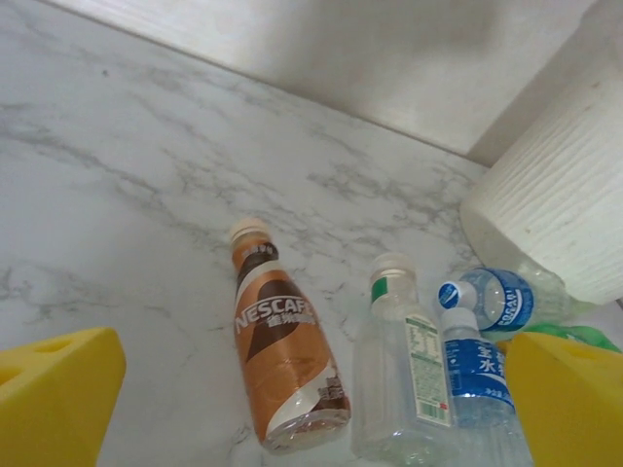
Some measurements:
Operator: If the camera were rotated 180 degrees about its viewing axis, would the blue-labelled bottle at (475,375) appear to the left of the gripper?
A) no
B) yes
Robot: B
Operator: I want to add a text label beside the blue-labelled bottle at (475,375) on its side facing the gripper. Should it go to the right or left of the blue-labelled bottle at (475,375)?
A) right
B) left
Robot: B
